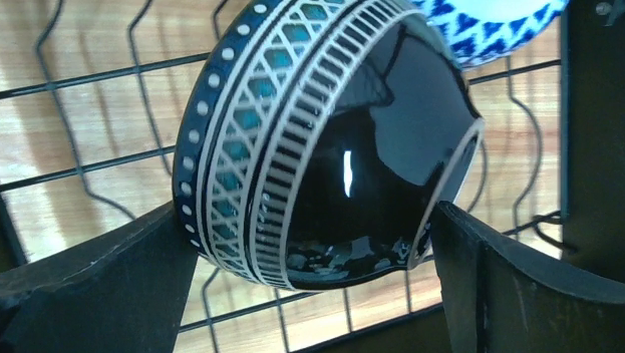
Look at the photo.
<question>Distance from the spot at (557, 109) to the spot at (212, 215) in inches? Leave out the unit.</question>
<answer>9</answer>
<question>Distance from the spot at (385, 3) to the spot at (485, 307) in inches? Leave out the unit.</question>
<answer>3</answer>
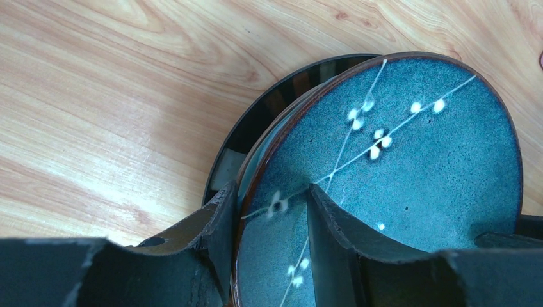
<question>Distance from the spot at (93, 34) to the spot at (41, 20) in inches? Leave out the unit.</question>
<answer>1</answer>
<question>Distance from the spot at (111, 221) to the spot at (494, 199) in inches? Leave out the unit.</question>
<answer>10</answer>
